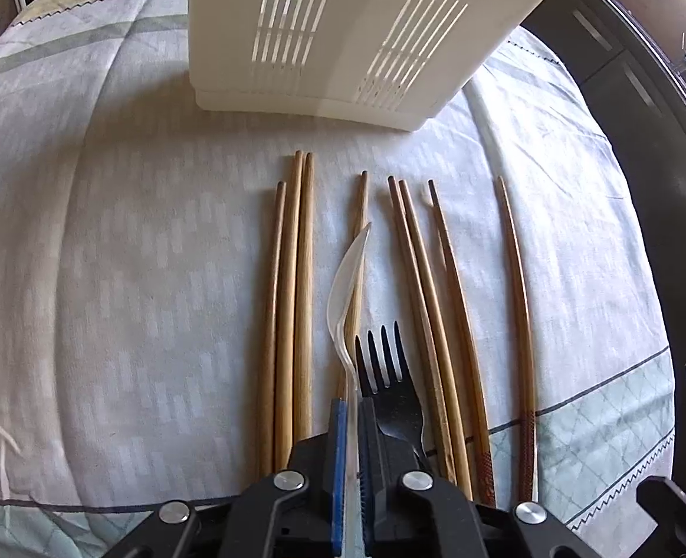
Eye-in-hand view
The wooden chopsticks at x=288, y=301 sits 6 inches from the camera.
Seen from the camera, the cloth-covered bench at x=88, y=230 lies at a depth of 5 inches.
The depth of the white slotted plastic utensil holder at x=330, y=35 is 5 inches.
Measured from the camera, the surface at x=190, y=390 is 5 inches away.
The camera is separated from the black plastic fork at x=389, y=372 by 6 inches.
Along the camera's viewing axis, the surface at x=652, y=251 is 24 inches out.
